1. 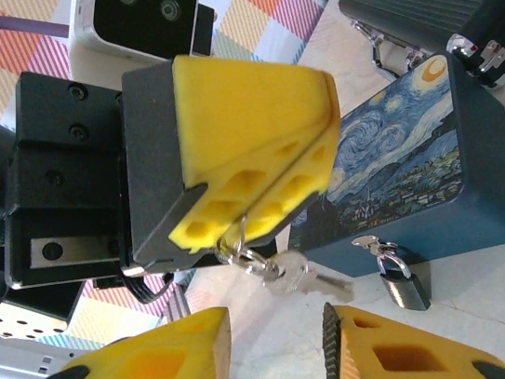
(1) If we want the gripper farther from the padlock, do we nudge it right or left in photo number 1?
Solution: left
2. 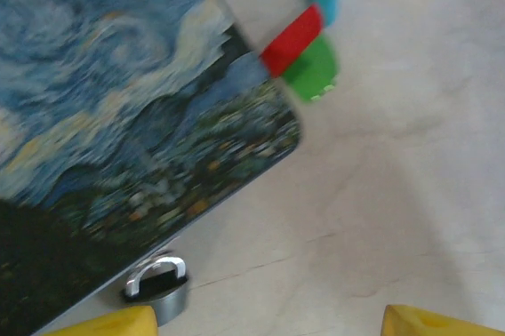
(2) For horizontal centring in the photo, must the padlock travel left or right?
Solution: right
